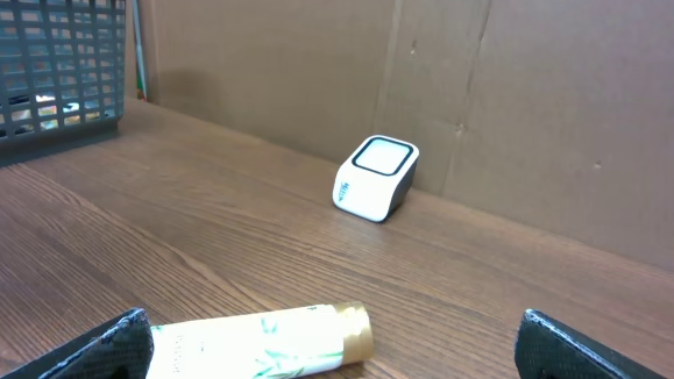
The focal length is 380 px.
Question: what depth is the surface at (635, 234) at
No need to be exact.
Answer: Around 522 millimetres

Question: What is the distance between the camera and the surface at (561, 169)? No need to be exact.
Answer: Around 546 millimetres

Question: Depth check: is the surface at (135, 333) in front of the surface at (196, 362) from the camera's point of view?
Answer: Yes

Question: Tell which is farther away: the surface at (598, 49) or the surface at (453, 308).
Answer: The surface at (598, 49)

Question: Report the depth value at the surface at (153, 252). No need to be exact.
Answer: Around 414 millimetres

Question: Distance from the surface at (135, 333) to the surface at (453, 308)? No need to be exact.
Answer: Around 359 millimetres

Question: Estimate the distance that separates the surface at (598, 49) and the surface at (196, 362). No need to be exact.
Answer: Around 575 millimetres

